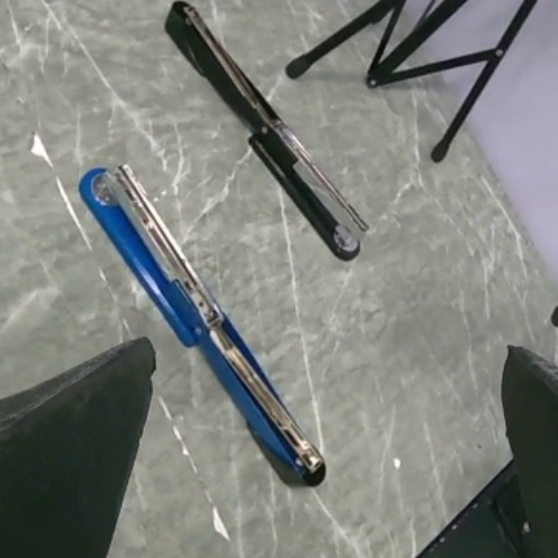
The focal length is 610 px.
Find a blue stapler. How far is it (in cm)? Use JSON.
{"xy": [112, 192], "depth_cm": 44.7}
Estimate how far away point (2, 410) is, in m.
0.097
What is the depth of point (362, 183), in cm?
66.4
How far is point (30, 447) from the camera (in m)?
0.093
